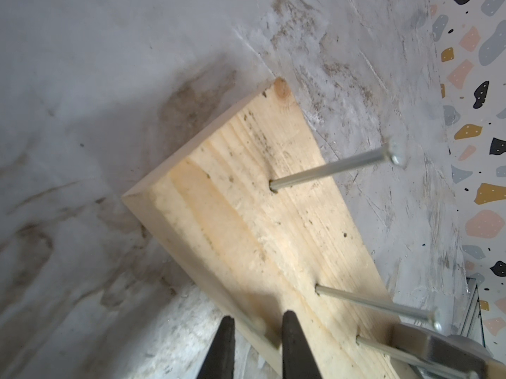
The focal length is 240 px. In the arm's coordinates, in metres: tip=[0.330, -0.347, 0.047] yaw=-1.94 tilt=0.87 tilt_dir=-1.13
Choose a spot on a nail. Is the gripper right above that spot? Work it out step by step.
Nail: pixel (377, 344)
Where the gripper would land: (250, 328)
Gap right in the picture ≈ 0.079 m
Gap up in the picture ≈ -0.023 m
Picture right, in the arm's axes = (cos(yaw), sin(yaw)) = (cos(-1.94), sin(-1.94)) = (-0.361, -0.933)
Picture up, in the arm's axes = (-sin(yaw), cos(yaw)) = (0.933, -0.361)
Move = gap right × picture right + gap up × picture up = 0.079 × (-0.361, -0.933) + (-0.023) × (0.933, -0.361) = (-0.050, -0.065) m
New position = tip + move = (0.330, -0.347) + (-0.050, -0.065) = (0.280, -0.412) m
Length of the move = √((-0.050)² + (-0.065)²) = 0.082 m
Lined up (within 0.02 m)? 0.082 ≥ 0.02, so no
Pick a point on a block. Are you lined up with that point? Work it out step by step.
Block: pixel (245, 211)
Where the gripper would land: (250, 328)
Gap right in the picture ≈ -0.010 m
Gap up in the picture ≈ 0.043 m
Picture right, in the arm's axes = (cos(yaw), sin(yaw)) = (cos(-1.94), sin(-1.94)) = (-0.361, -0.933)
Picture up, in the arm's axes = (-sin(yaw), cos(yaw)) = (0.933, -0.361)
Move = gap right × picture right + gap up × picture up = -0.010 × (-0.361, -0.933) + 0.043 × (0.933, -0.361) = (0.044, -0.006) m
New position = tip + move = (0.330, -0.347) + (0.044, -0.006) = (0.374, -0.353) m
Length of the move = √(0.044² + (-0.006)²) = 0.044 m
Lined up (within 0.02 m)? 0.044 ≥ 0.02, so no
